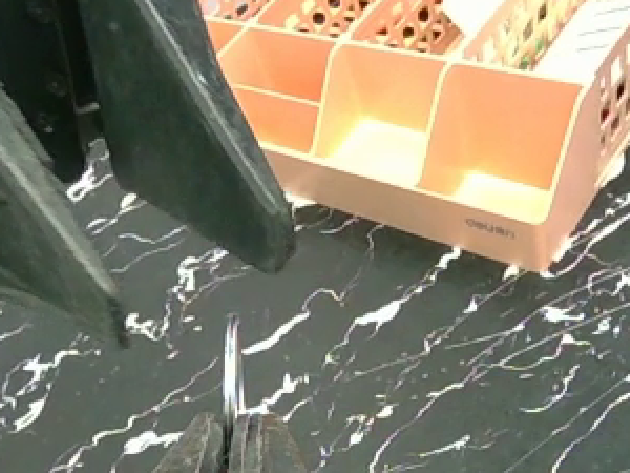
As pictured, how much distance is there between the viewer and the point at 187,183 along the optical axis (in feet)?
0.609

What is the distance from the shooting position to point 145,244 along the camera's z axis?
0.595 metres

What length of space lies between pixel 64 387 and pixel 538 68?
377mm

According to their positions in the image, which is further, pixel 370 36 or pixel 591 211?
pixel 370 36

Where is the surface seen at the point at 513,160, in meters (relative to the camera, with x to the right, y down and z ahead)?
(0.121, -0.045, 0.521)

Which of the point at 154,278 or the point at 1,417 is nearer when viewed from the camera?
the point at 1,417

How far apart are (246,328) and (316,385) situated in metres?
0.067

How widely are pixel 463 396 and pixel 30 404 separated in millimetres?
275

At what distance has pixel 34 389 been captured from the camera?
1.725 feet

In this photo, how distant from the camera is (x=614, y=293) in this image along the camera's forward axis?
463 mm

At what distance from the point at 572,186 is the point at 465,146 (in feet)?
0.259

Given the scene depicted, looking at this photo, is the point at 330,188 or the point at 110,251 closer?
the point at 330,188

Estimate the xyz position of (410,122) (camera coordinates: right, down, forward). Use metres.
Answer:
(0.062, -0.072, 0.554)

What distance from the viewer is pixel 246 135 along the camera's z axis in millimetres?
174

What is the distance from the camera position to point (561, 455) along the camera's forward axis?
1.325ft

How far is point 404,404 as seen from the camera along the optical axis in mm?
447

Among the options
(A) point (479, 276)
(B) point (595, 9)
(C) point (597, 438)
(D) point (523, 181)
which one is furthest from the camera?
(B) point (595, 9)

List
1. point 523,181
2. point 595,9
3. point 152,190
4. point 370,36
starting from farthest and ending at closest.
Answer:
1. point 595,9
2. point 370,36
3. point 523,181
4. point 152,190

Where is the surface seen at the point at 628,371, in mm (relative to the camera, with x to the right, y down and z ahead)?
(162, 70, 427)

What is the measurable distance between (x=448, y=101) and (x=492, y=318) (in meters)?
0.129

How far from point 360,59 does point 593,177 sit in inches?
6.30

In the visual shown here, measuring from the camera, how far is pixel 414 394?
451 mm

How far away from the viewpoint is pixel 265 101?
1.896ft
